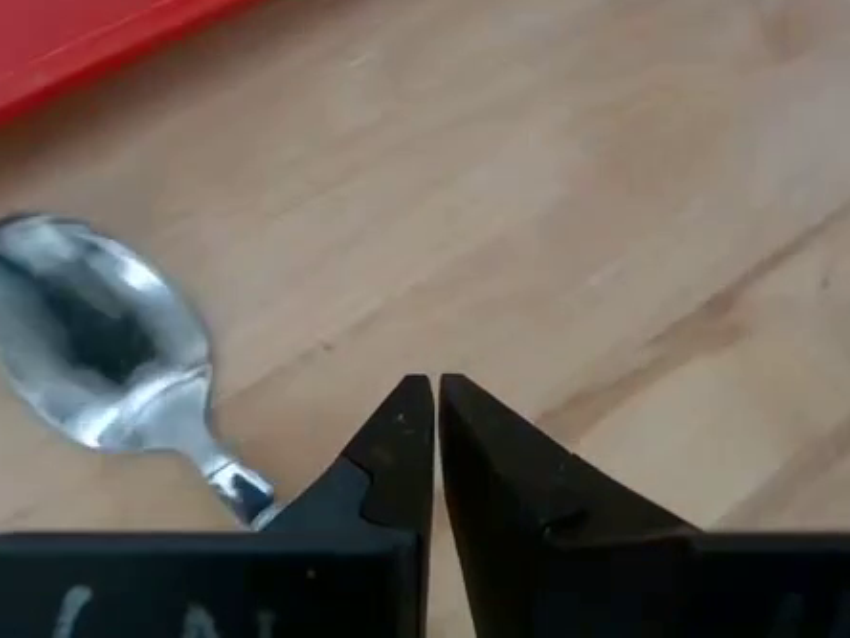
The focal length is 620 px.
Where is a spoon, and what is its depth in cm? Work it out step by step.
Position in the image: (90, 332)
Edges: (70, 437), (188, 304)
Size in pixels = √((188 − 70)² + (437 − 304)²) = 178 px
True size ≈ 4.3 cm
Depth = focal length × true size ÷ size in pixels = 620 × 4.3 ÷ 178 = 15.0 cm
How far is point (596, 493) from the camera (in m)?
0.064
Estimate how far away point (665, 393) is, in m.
0.171
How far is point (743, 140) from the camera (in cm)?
19.2
